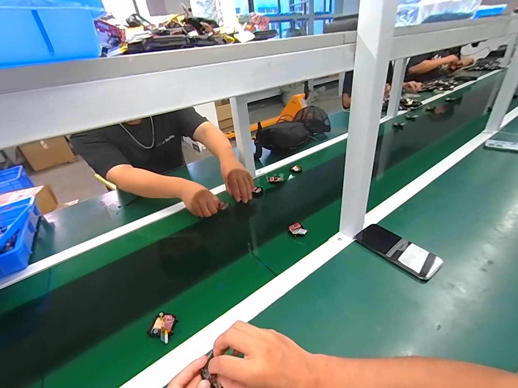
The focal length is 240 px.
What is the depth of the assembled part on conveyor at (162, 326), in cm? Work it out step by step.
Edge pixels: (173, 314), (160, 340)
Real span across the line of sight ≈ 5.2 cm
Apparent span = √((173 - 160)² + (340 - 314)²) = 29 px
Depth = focal length × real span / apparent span = 240 × 5.2 / 29 = 43.0 cm
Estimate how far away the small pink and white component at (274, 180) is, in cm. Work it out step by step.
Edge pixels: (267, 180), (283, 179)
Real span across the line of sight ≈ 5.7 cm
Apparent span = √((283 - 267)² + (180 - 179)²) = 16 px
Depth = focal length × real span / apparent span = 240 × 5.7 / 16 = 85.5 cm
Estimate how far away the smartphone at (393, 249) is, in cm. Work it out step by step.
Edge pixels: (362, 230), (436, 272)
Real span across the line of sight ≈ 18.6 cm
Apparent span = √((436 - 362)² + (272 - 230)²) = 85 px
Depth = focal length × real span / apparent span = 240 × 18.6 / 85 = 52.5 cm
